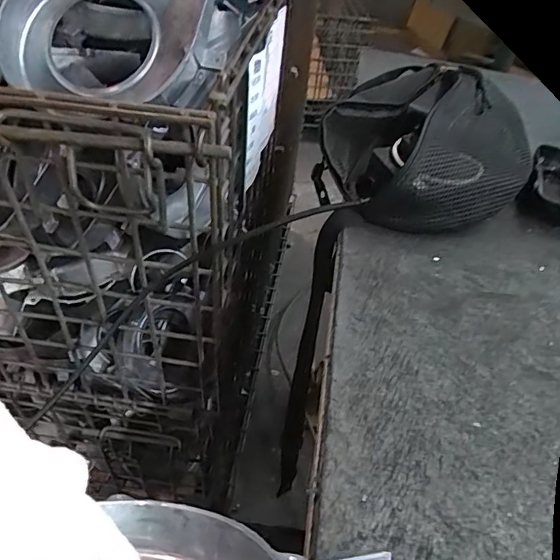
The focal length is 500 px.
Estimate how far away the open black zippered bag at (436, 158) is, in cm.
44.9
